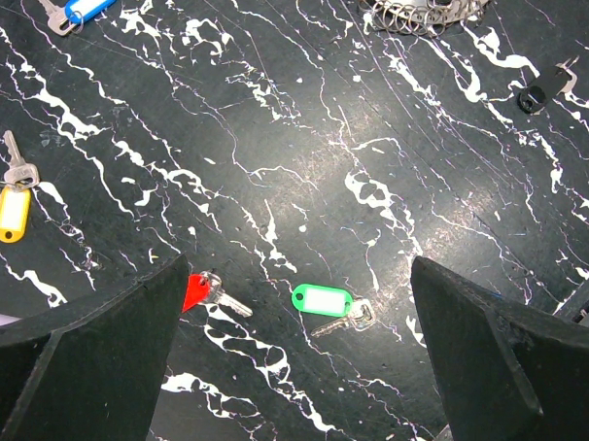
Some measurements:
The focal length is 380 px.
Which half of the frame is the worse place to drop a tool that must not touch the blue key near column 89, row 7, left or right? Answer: left
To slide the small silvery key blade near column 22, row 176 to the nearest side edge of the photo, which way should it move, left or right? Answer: left
